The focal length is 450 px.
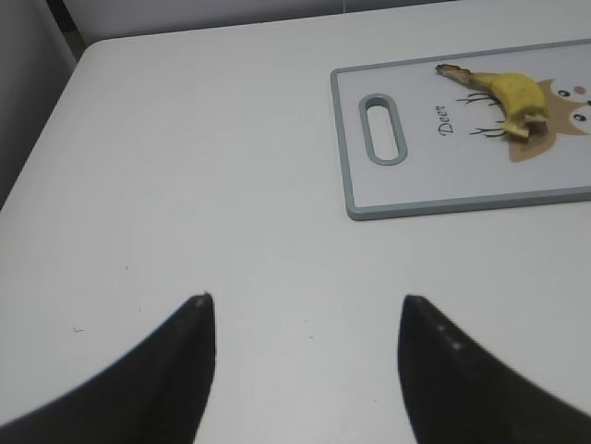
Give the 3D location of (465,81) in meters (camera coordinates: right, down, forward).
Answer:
(0.187, -0.141, 0.508)

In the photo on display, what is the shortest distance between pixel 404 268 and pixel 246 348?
14.5 centimetres

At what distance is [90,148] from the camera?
53.6 centimetres

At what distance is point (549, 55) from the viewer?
20.71 inches

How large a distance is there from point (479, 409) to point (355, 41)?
57.8 centimetres

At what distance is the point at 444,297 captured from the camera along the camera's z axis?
1.183ft

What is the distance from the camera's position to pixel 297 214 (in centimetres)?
43.3

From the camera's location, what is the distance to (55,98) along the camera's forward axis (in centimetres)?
67.9

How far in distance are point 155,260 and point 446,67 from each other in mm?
381

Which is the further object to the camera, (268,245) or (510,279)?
(268,245)

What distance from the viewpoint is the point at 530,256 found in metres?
0.373

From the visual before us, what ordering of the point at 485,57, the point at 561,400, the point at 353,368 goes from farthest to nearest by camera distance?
the point at 485,57, the point at 353,368, the point at 561,400

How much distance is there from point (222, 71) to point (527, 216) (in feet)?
1.335

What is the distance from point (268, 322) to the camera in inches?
14.46

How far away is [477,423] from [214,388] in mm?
286

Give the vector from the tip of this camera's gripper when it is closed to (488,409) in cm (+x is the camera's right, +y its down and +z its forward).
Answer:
(3.2, 0.4, -3.8)

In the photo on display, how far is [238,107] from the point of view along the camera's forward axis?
0.546m

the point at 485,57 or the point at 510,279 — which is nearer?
the point at 510,279

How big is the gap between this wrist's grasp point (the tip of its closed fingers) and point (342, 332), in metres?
0.245

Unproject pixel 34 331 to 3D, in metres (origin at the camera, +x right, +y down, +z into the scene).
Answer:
(-0.225, 0.105, 0.391)

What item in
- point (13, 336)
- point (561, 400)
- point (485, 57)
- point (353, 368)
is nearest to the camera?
point (561, 400)

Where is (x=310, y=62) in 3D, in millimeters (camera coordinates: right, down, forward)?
(16, -189, 585)

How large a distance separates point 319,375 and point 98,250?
0.246 meters

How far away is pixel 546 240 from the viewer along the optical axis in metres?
0.380

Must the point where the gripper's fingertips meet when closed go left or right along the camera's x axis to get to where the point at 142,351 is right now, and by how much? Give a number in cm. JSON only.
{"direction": "left", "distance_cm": 3.3}

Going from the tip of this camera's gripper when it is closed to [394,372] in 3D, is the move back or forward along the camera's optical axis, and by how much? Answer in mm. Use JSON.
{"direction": "forward", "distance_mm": 209}
